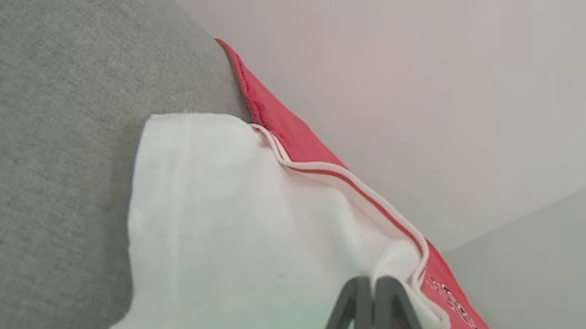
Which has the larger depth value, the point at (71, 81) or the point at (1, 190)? point at (71, 81)
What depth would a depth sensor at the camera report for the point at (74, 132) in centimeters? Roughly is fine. 20
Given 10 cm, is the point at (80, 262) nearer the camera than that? no
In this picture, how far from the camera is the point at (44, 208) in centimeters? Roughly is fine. 17
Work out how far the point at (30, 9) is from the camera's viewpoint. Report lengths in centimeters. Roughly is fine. 22
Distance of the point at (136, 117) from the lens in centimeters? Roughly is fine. 23
